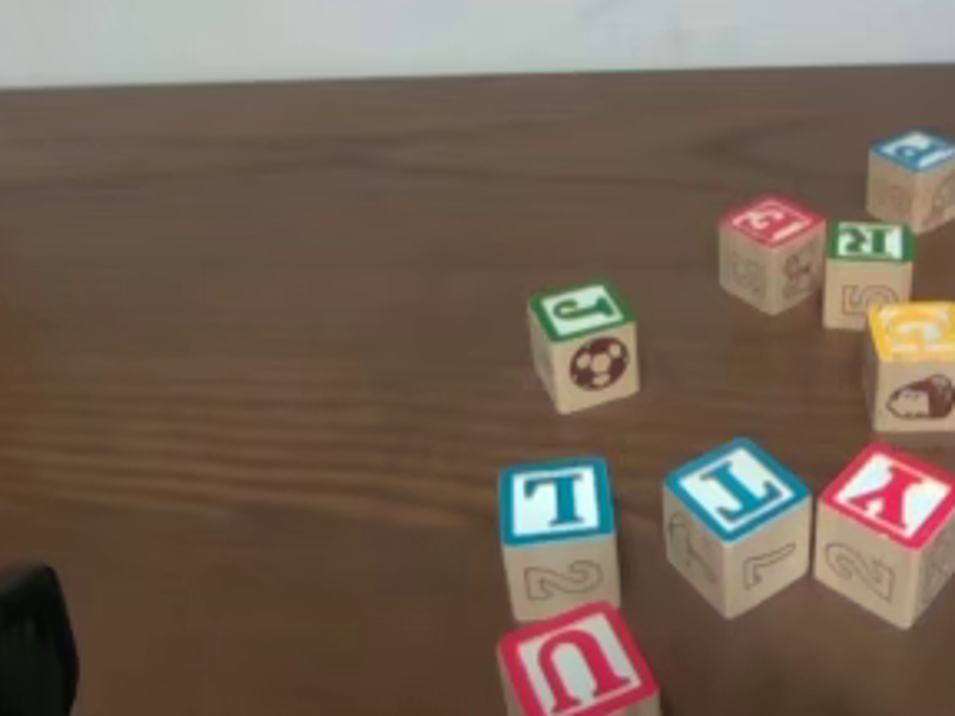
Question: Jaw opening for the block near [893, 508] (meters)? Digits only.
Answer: 0.041

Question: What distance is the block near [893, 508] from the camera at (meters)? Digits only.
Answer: 0.281

